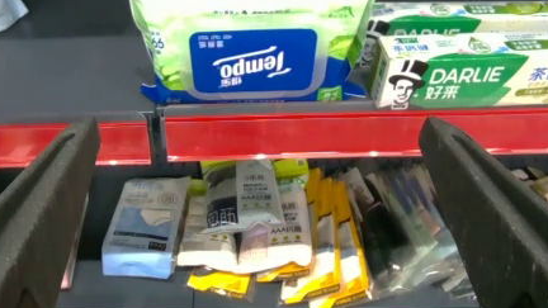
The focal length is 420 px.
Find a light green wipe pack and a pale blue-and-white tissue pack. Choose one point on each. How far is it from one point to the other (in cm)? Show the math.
Light green wipe pack: pixel (250, 42), depth ≈ 31.4 cm
Pale blue-and-white tissue pack: pixel (149, 213), depth ≈ 74.4 cm
Difference across the image ≈ 24.5 cm
Depth difference = 74.4 − 31.4 = 43.0 cm
Distance = √(difference across the image² + depth difference²) = √(24.5² + 43.0²) = 49.5 cm
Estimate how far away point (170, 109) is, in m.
0.36
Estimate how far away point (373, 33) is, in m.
0.36
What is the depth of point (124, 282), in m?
0.70
